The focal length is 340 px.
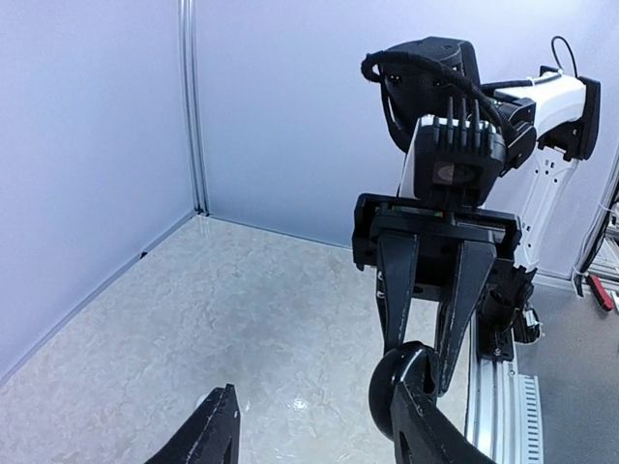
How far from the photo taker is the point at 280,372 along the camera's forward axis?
0.488 m

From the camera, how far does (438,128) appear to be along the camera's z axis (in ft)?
0.374

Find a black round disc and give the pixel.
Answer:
(395, 387)

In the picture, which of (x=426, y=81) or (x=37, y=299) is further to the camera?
(x=37, y=299)

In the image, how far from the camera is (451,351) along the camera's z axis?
0.490 feet

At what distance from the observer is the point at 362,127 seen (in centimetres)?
70.7

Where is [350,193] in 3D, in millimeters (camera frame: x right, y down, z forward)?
(94, -91, 797)

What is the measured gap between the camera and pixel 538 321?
55.7cm

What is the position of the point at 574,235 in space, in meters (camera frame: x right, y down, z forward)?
(0.616, 0.006, 0.631)

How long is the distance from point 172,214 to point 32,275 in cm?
42.7

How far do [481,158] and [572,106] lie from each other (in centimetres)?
35.7

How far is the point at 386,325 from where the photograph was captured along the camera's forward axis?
6.37 inches

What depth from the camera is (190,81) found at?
77.2cm

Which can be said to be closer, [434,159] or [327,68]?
[434,159]

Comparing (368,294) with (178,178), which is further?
(178,178)

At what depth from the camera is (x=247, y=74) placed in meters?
0.731

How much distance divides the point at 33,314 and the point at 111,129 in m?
0.404

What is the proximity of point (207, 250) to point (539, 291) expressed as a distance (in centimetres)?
76.3
